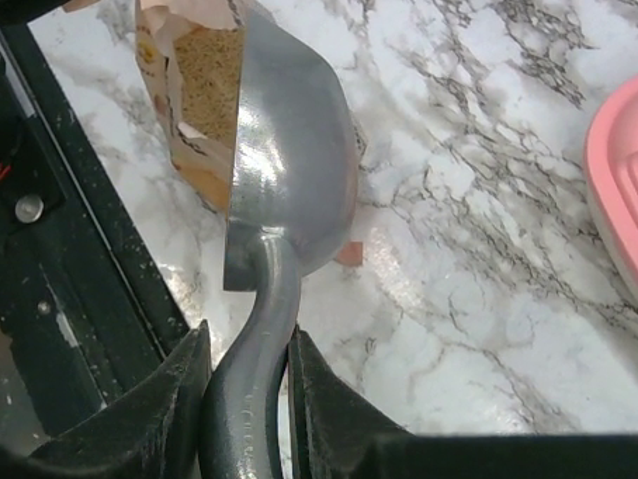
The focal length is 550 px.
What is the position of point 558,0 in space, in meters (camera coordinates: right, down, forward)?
(0.209, -0.209, 0.509)

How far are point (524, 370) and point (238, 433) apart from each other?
0.372 m

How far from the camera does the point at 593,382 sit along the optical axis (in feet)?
1.374

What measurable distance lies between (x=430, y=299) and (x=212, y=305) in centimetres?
18.3

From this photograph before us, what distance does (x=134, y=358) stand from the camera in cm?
47.0

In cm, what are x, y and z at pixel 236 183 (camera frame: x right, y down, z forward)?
(-2.3, -1.5, 15.2)

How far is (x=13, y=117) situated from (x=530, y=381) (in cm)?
53.0

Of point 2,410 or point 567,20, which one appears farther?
point 567,20

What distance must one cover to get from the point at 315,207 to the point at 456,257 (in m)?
0.317

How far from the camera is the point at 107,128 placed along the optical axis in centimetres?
53.7

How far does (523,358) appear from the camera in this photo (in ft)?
1.409

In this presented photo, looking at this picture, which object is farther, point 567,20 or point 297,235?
point 567,20

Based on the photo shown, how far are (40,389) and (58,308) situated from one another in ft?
0.246

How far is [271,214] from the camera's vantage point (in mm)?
156

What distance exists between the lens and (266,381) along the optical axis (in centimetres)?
11.5

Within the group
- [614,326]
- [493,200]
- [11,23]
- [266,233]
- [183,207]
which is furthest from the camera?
[183,207]

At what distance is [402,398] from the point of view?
43.2 centimetres

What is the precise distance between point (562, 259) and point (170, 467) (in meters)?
0.422

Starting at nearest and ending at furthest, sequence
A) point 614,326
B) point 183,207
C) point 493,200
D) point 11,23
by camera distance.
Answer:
point 11,23
point 614,326
point 493,200
point 183,207

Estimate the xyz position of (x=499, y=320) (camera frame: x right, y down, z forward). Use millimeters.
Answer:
(140, 64, 439)

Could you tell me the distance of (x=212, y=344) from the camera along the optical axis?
463 millimetres

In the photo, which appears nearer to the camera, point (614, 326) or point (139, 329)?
point (614, 326)

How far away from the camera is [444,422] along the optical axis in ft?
1.390
